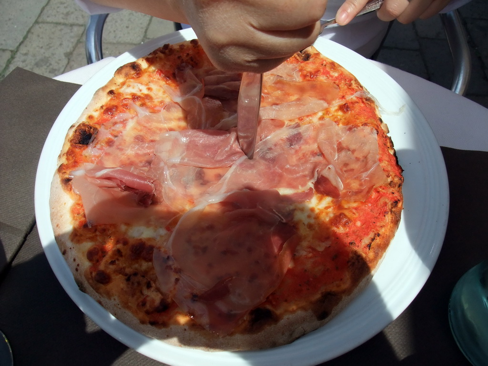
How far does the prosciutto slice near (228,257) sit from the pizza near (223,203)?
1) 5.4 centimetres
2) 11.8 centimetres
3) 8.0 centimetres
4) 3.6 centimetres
1
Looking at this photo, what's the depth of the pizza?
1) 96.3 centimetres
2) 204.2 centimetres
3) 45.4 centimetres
3
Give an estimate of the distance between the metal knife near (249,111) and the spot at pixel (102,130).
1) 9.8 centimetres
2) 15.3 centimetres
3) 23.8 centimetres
2
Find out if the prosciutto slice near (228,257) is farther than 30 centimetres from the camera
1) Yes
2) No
1
